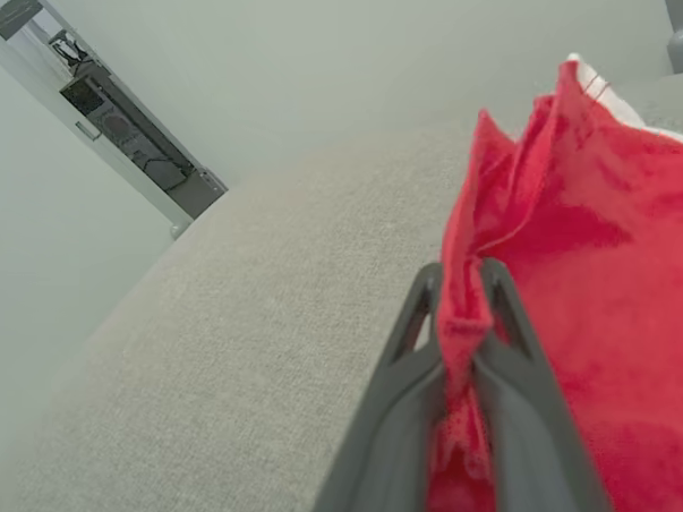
Which is more close to camera, the spot at x=57, y=146 or the spot at x=84, y=15?

the spot at x=57, y=146

Which one's further back, the spot at x=273, y=163 or the spot at x=185, y=436?

the spot at x=273, y=163

how far apart the spot at x=84, y=15 and the spot at x=313, y=64
I need it in inches. A rough figure will do.

roughly 19 inches

Tell me the distance between the camera and the spot at x=313, y=64. I need it in inches. A rough figure will do.

roughly 34 inches

